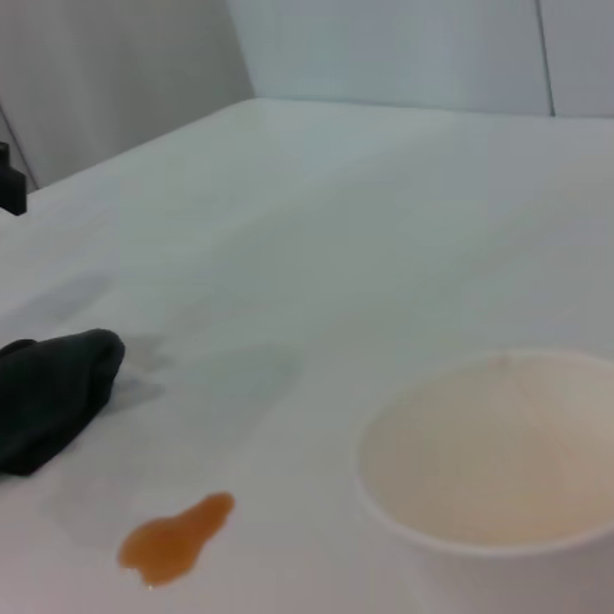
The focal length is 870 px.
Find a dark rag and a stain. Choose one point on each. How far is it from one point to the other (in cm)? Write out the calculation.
Dark rag: at (10, 413), depth ≈ 39.8 cm
Stain: at (161, 550), depth ≈ 31.5 cm
Gap across the image ≈ 9.0 cm
Depth gap = 39.8 - 31.5 = 8.3 cm
Straight-line distance = √(gap across the image² + depth gap²) = √(9.0² + 8.3²) = 12.2 cm
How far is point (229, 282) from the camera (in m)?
0.509
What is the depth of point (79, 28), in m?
1.470
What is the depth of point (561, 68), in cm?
57.6
